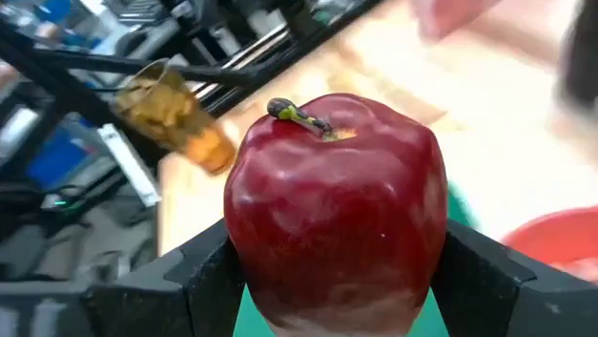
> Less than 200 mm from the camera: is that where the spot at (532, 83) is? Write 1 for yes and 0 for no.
0
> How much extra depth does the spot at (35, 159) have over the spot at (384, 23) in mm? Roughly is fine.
88
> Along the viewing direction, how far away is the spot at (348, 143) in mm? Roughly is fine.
75
